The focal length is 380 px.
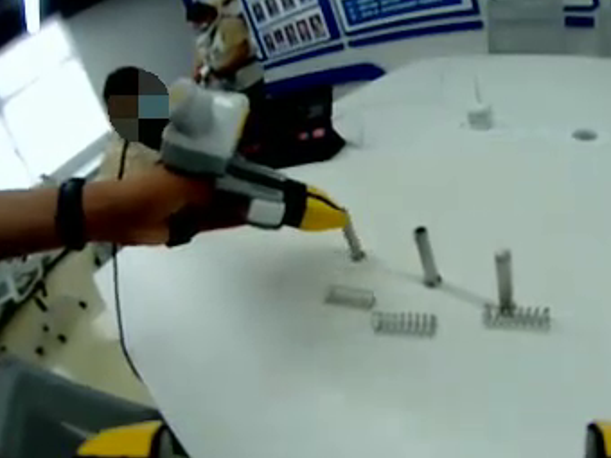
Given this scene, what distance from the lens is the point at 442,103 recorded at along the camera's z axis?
71.0cm

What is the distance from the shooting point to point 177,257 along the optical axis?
0.577 m

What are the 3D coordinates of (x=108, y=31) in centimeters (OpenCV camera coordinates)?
(-238.5, -226.3, 351.9)

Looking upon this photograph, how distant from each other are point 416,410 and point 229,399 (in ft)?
0.529

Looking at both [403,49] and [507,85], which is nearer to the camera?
[507,85]

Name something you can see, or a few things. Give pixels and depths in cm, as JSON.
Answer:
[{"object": "pins", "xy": [425, 257], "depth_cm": 29.9}]

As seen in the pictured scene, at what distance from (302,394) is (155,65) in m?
4.607

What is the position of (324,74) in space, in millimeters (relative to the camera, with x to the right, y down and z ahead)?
(125, -1389, 3204)

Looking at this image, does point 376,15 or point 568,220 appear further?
point 376,15

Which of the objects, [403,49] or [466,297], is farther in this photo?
[403,49]

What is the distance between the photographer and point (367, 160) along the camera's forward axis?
0.592 m

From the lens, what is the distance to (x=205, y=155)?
30.0 centimetres

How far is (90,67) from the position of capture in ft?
11.540

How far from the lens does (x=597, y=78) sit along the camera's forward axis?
589 millimetres

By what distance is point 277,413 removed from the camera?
0.268m

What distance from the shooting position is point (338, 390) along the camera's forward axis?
26.4cm

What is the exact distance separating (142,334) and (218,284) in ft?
0.397

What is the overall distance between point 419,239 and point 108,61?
4549mm
